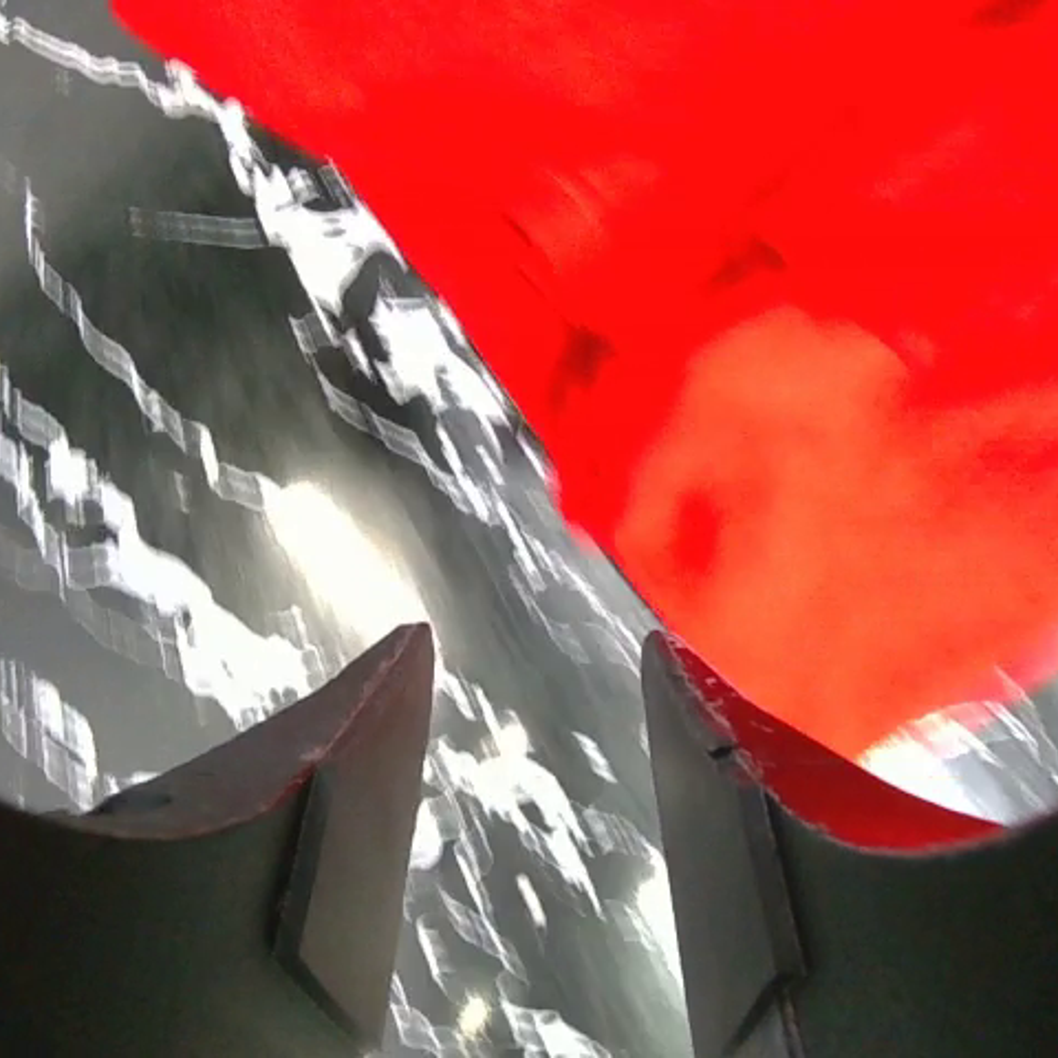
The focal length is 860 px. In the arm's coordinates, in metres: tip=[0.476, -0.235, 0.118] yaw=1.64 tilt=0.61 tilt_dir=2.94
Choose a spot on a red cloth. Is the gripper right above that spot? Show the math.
Red cloth: at (836, 285)
Spot straight below the gripper: (476, 508)
Offset right in the picture ≈ 0.091 m
Offset up in the picture ≈ 0.061 m
Picture right, in the arm's axes = (cos(yaw), sin(yaw)) = (cos(1.64), sin(1.64)) = (-0.069, 0.998)
Picture up, in the arm's axes = (-sin(yaw), cos(yaw)) = (-0.998, -0.069)
Move = offset right × picture right + offset up × picture up = 0.091 × (-0.069, 0.998) + 0.061 × (-0.998, -0.069) = (-0.067, 0.087) m
New position = tip + move = (0.476, -0.235) + (-0.067, 0.087) = (0.409, -0.148) m
Distance to move = √((-0.067)² + 0.087²) = 0.110 m
Lined up (within 0.02 m)? 0.110 ≥ 0.02, so no
